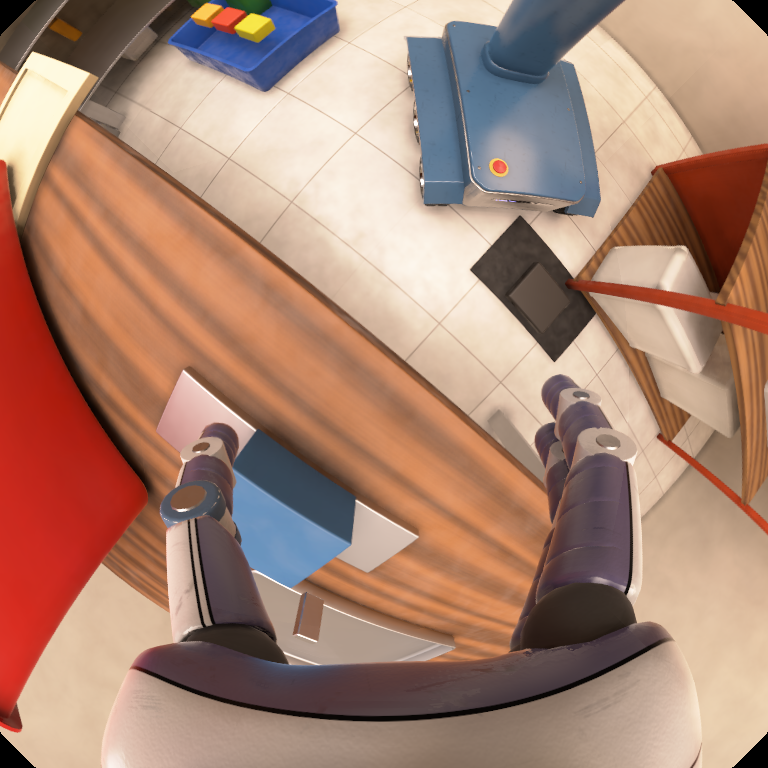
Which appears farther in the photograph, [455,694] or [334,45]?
[334,45]

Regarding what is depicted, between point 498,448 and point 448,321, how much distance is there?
73.6 centimetres

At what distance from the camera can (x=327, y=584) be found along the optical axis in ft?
1.046

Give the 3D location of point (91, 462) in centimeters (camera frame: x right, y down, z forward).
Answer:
(-28.1, 7.5, 19.9)

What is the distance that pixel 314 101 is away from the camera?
69.5 cm

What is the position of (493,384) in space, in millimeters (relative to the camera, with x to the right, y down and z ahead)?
(374, 2, 1022)

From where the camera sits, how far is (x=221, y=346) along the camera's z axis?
0.222 m

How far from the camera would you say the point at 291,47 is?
1.741ft

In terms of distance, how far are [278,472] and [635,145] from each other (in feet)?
5.105

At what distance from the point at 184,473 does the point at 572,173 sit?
35.49 inches

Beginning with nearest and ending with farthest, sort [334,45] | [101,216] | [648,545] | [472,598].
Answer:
[101,216] → [472,598] → [334,45] → [648,545]

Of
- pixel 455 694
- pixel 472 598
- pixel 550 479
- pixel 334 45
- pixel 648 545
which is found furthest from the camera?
pixel 648 545

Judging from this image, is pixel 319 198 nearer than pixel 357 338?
No

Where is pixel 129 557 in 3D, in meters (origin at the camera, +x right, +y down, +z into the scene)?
(-0.412, 0.281, 0.330)

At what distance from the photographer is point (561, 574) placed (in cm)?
3.8

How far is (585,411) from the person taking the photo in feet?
0.274

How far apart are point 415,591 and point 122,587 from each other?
2.050 m

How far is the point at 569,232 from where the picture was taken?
2.760 ft

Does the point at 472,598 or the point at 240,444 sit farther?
the point at 472,598

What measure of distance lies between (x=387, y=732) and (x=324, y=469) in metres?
0.253

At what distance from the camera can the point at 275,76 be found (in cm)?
61.8

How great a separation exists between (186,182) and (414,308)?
0.918m

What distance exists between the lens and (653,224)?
0.735 meters
